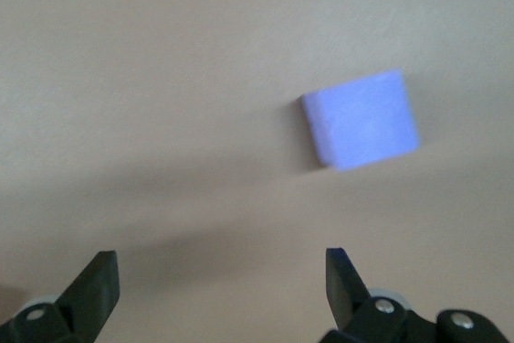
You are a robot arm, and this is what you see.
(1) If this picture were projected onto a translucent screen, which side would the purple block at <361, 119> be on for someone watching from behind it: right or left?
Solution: left
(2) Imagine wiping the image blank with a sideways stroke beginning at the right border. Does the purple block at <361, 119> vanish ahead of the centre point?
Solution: yes
